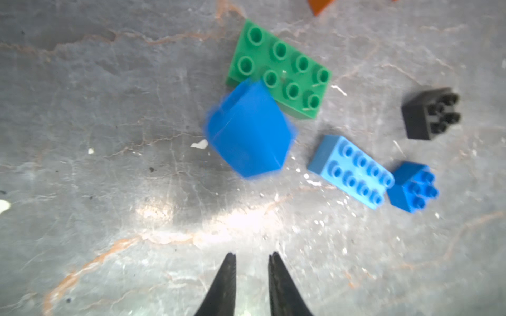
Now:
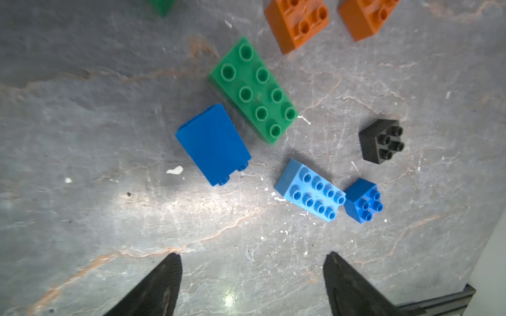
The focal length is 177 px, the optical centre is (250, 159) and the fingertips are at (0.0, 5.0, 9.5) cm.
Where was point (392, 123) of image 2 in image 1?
[442, 91]
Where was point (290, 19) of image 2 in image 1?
out of view
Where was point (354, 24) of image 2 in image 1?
out of view
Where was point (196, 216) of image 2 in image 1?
[222, 199]
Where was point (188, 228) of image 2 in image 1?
[213, 212]
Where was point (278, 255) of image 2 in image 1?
[313, 251]
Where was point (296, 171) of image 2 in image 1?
[335, 145]
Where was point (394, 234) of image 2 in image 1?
[448, 233]
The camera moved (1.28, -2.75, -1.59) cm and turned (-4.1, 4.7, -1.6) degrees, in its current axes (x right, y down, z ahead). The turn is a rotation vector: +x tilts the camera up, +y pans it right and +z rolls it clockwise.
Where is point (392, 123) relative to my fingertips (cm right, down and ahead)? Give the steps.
Match in image 1: (442, 91)
Lens distortion: small
Without the rotation = (442, 91) rotated by (4.1, -4.7, 1.6) degrees = (419, 87)
Parallax in y = 87 - 123 = -36 px
Pixels from centre = 87 - 159 = -72 px
Depth = (focal length * move down - pixels from centre * move ahead) / parallax = (177 * (-2.75) - (-72) * (-1.59)) / (-36) = (-486.75 - 114.48) / (-36) = -601.23 / (-36) = 16.7 cm
Right of the camera ≈ 13.4 cm
Down from the camera ≈ -3.2 cm
Offset = (right, down, depth) - fingertips = (13.4, -3.2, 16.7) - (0.0, 5.0, 9.5) = (13.4, -8.2, 7.2) cm
Between the fingers? no
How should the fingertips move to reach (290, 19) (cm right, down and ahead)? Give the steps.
Match in image 1: out of view, so can't triangulate
Estimated depth ≈ 11.6 cm
Right of the camera ≈ 2.6 cm
Down from the camera ≈ -8.7 cm
Offset = (right, down, depth) - fingertips = (2.6, -8.7, 11.6) - (0.0, 5.0, 9.5) = (2.6, -13.7, 2.1) cm
Between the fingers? no
